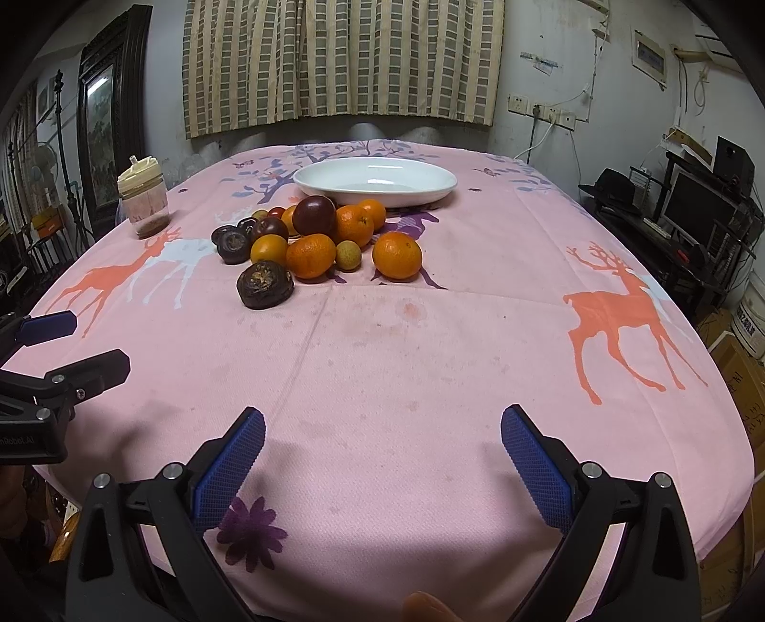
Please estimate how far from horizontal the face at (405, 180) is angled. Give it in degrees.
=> 9 degrees
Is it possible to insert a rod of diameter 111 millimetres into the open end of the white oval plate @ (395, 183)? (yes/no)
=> Yes
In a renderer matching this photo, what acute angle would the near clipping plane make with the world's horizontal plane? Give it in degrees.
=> 51 degrees
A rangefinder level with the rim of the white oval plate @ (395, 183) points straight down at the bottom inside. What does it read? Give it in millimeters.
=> 30 millimetres
